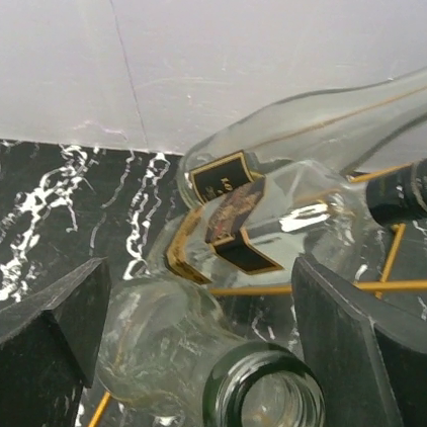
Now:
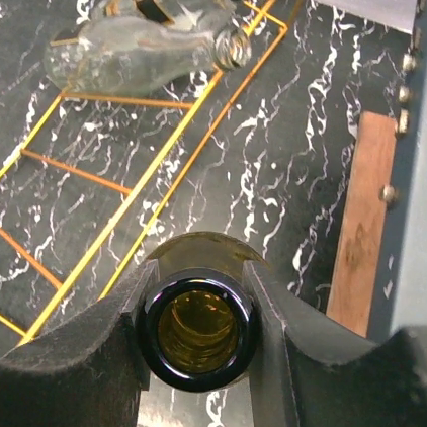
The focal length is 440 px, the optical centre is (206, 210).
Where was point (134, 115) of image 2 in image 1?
hidden
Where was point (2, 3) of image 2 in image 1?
[35, 261]
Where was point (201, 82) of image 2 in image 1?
hidden
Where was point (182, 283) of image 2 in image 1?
moved
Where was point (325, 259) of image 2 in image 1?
out of view
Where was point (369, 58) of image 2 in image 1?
out of view
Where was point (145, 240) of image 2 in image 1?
out of view
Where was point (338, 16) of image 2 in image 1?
out of view
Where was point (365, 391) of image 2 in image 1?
on the gripper
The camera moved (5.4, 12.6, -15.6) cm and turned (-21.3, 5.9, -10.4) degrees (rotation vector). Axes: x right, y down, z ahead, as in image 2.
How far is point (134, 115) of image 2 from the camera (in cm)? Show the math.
Match in image 1: hidden, so can't triangulate
Estimated depth ~ 56.2 cm
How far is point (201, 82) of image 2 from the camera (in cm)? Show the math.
Match in image 1: hidden, so can't triangulate
Estimated depth ~ 57.9 cm
